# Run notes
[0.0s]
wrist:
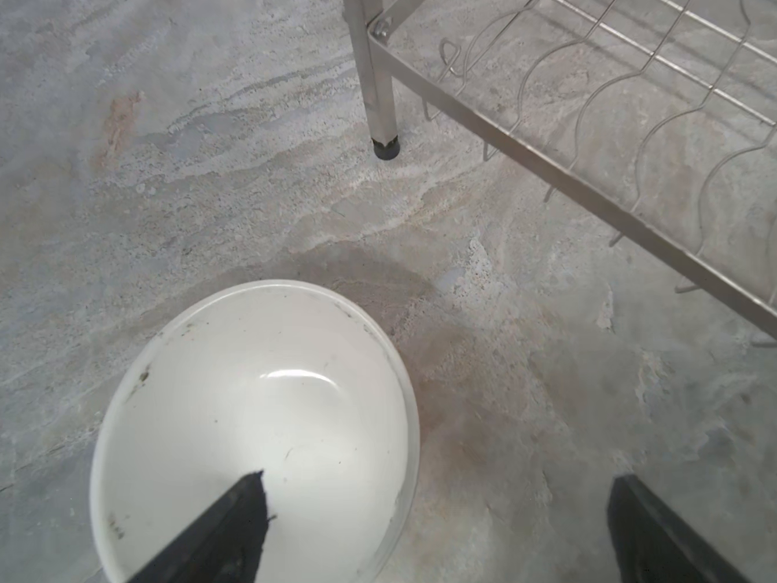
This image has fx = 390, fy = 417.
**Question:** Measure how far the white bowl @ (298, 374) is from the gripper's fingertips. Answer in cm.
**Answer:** about 12.6 cm

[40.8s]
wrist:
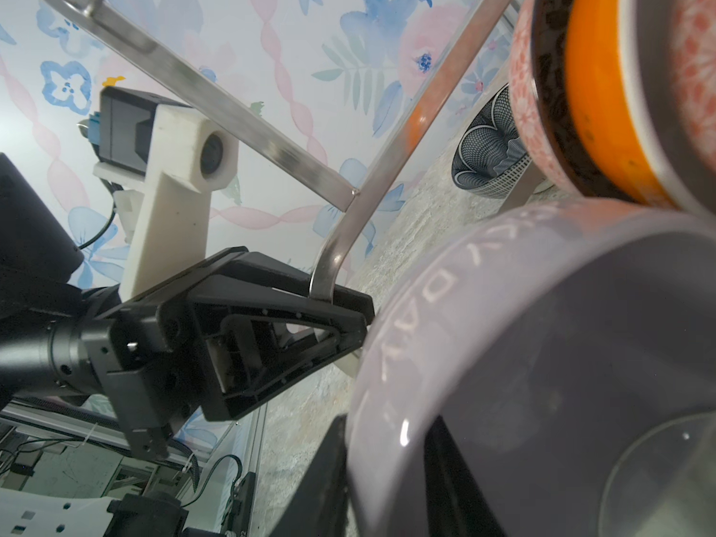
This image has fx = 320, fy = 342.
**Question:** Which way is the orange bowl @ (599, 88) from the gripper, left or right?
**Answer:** right

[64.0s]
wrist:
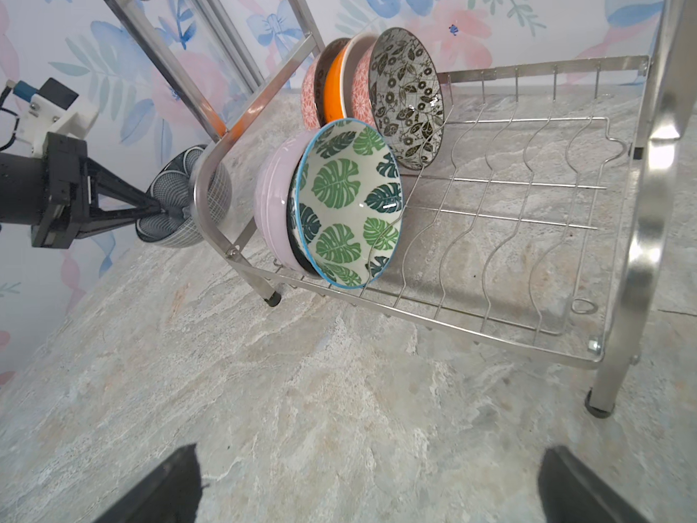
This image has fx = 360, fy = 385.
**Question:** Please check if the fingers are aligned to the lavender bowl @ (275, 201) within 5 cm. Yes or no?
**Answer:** no

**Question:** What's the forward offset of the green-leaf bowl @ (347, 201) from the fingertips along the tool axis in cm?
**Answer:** about 26.0 cm

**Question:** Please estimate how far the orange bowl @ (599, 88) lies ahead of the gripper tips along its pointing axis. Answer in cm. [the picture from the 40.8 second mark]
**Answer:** about 3.5 cm

